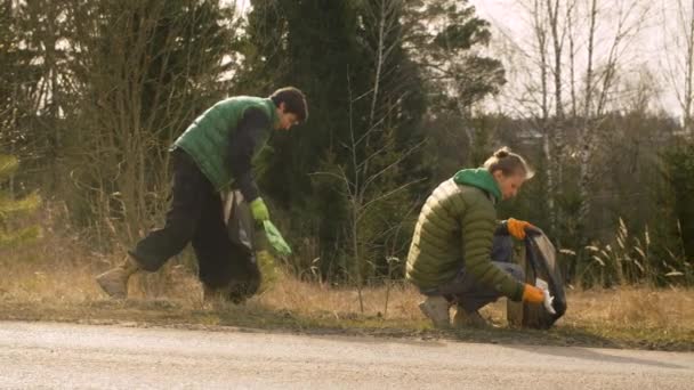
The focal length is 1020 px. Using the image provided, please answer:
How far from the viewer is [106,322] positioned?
5.97 meters

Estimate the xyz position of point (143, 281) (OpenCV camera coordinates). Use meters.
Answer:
(-1.72, 0.73, 8.62)

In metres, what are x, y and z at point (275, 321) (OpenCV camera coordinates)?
(-0.45, 0.79, 6.41)

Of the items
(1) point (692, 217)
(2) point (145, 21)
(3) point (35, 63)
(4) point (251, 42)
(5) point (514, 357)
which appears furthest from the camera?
(1) point (692, 217)

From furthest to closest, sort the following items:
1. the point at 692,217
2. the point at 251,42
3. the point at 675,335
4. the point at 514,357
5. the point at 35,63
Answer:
the point at 692,217, the point at 35,63, the point at 251,42, the point at 675,335, the point at 514,357

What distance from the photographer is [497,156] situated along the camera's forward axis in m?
6.77

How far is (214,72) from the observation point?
989 centimetres

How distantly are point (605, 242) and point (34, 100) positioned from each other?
17.2 meters

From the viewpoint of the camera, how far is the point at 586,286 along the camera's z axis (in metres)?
13.7

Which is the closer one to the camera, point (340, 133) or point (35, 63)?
point (35, 63)

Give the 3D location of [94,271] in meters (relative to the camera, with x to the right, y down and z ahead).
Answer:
(-2.48, 0.76, 10.03)

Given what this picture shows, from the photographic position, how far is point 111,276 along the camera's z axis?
7215 mm

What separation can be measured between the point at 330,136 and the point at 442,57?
387 inches

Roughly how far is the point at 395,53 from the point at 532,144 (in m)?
10.1

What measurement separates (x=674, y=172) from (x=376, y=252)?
12300 mm

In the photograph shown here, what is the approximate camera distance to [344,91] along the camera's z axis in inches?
1048

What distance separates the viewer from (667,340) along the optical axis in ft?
20.9

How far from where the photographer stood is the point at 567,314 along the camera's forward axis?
316 inches

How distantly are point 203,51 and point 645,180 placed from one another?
28181 mm

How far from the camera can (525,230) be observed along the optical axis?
23.1 feet

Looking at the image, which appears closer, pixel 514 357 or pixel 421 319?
pixel 514 357

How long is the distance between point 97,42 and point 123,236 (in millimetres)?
1725

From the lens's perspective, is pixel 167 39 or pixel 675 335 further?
pixel 167 39
